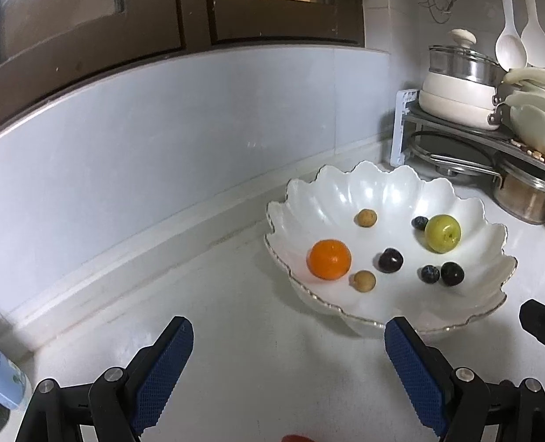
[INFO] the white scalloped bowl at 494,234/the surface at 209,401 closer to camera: surface at 209,401
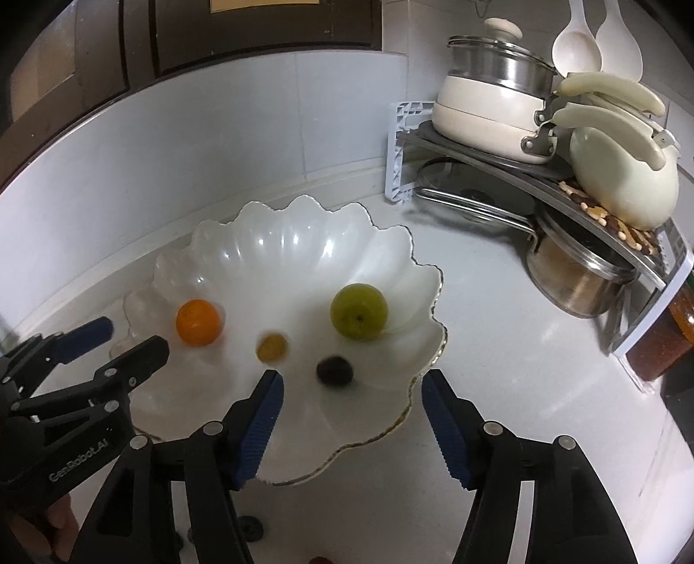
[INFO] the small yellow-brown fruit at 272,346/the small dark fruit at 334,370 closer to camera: small dark fruit
